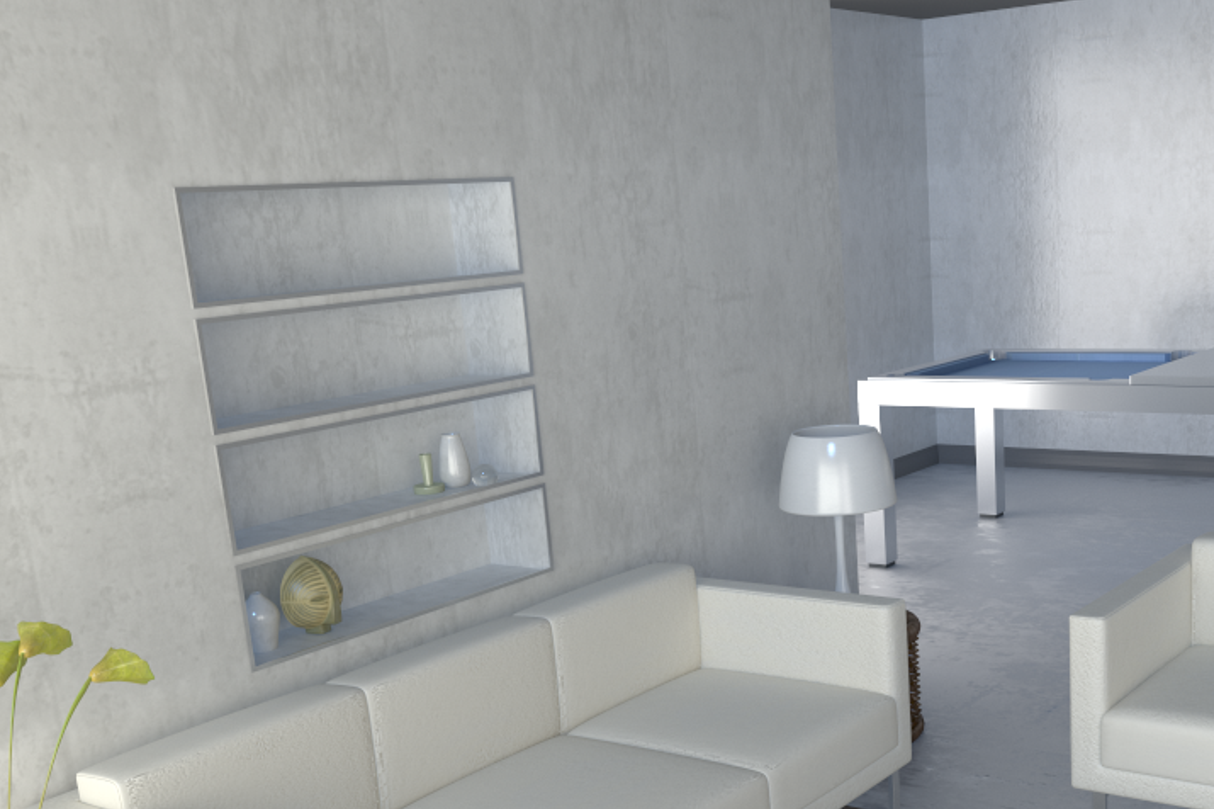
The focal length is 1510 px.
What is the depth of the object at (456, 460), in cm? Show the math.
Edge pixels: (446, 433), (458, 488)
Physical size ≈ 14.0 cm
Apparent size = √((458 - 446)² + (488 - 433)²) = 56 px
Depth = focal length × physical size / apparent size = 1510 × 14.0 / 56 = 377.5 cm
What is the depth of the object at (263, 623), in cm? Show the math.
Edge pixels: (256, 591), (266, 653)
Physical size ≈ 13.9 cm
Apparent size = √((266 - 256)² + (653 - 591)²) = 63 px
Depth = focal length × physical size / apparent size = 1510 × 13.9 / 63 = 333.2 cm
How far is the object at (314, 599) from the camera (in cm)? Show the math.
Edge pixels: (310, 557), (310, 633)
Physical size ≈ 17.4 cm
Apparent size = 633 - 557 = 76 px
Depth = focal length × physical size / apparent size = 1510 × 17.4 / 76 = 345.7 cm
